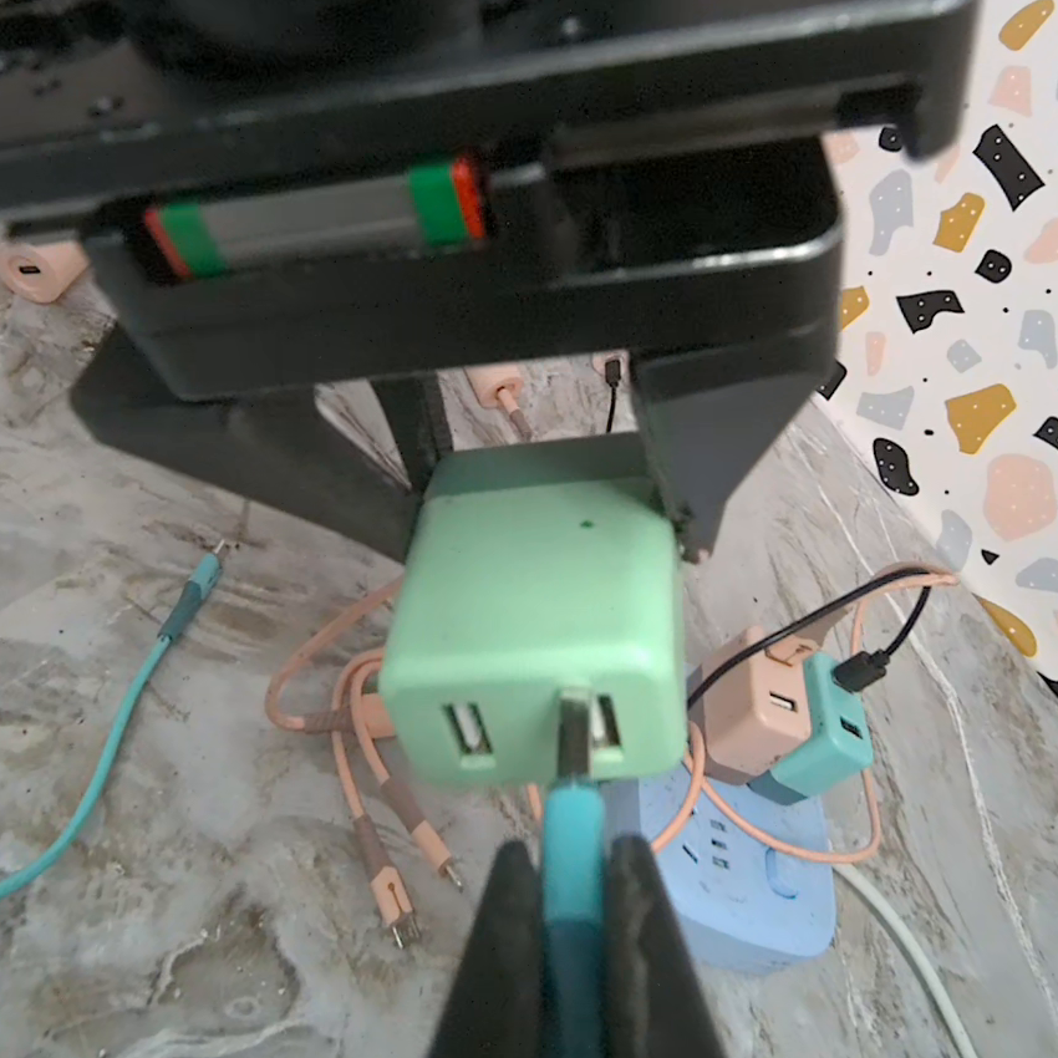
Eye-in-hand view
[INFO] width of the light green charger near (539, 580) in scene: 4 centimetres
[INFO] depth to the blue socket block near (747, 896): 31 centimetres
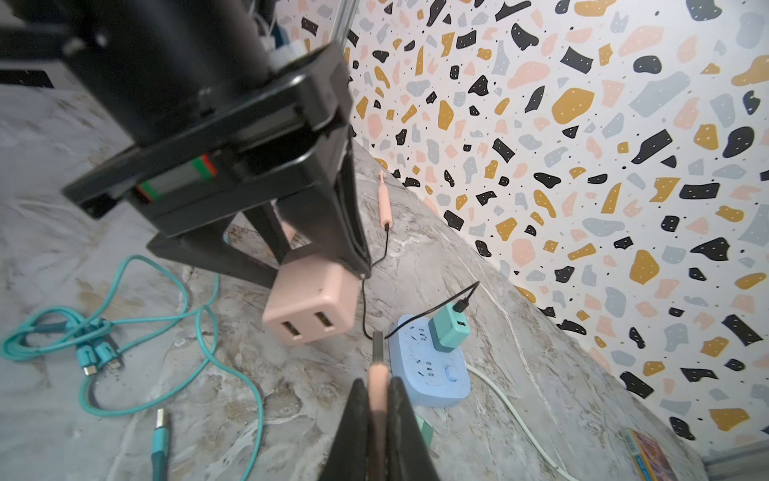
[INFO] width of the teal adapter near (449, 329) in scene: 5 centimetres
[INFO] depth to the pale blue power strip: 31 centimetres
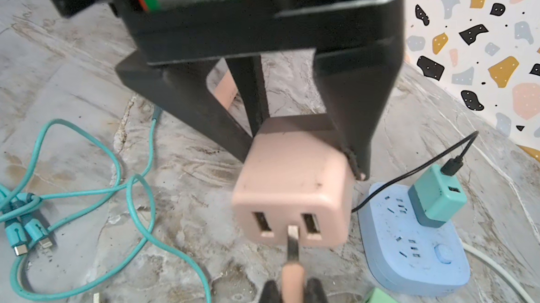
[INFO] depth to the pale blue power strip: 28 centimetres
